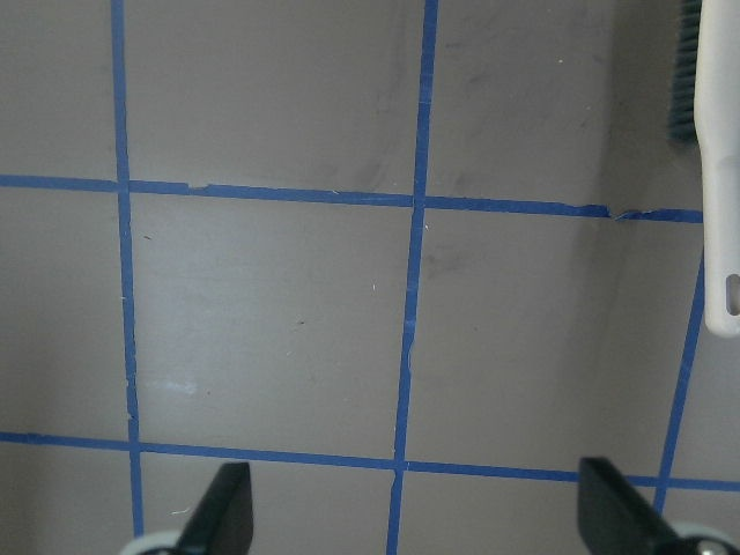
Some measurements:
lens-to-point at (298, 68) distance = 42.0 centimetres
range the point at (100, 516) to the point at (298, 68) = 45.8 centimetres
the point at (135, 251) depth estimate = 45.7 centimetres
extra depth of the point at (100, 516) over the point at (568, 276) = 6.9 centimetres
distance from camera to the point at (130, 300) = 46.7 centimetres
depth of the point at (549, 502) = 49.4 centimetres
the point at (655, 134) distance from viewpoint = 42.0 centimetres
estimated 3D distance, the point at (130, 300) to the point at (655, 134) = 45.7 centimetres
